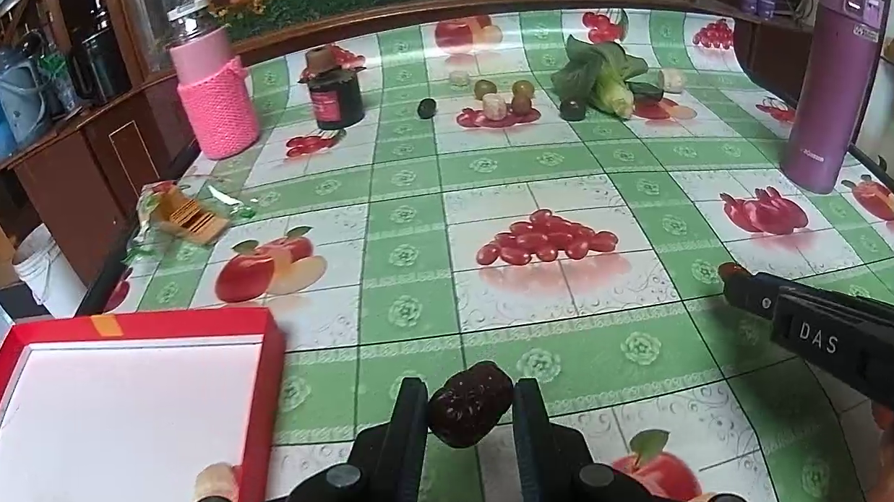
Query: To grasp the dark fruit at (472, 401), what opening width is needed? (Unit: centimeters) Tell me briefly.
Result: The real-world width of the dark fruit at (472, 401) is close to 2.6 cm.
